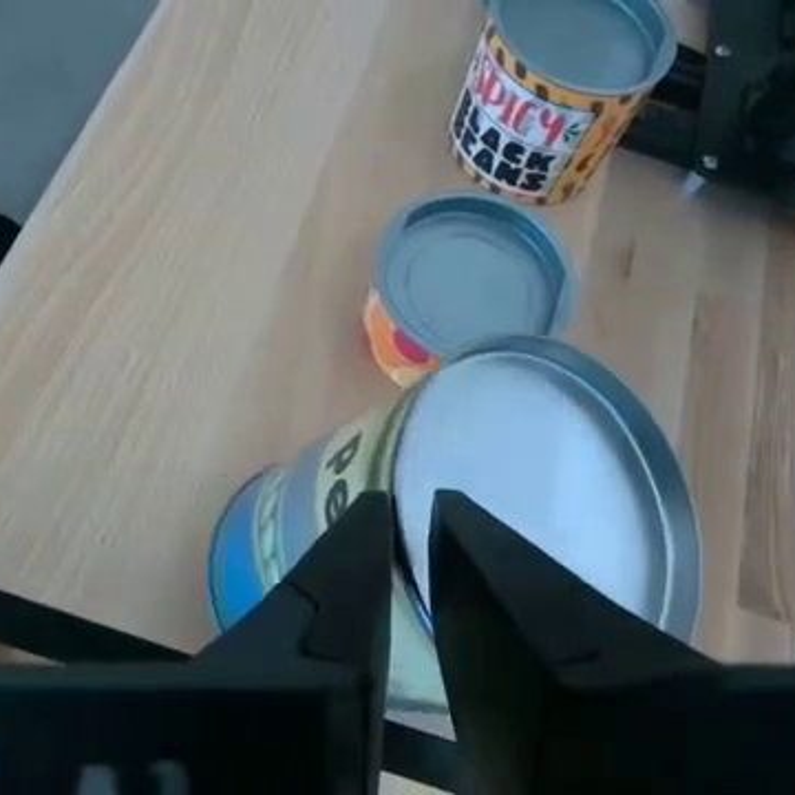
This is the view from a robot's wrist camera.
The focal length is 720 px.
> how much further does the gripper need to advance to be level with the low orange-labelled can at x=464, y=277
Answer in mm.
Close to 128 mm.
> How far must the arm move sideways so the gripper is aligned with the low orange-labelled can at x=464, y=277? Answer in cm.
Best guess: 2.6 cm right.
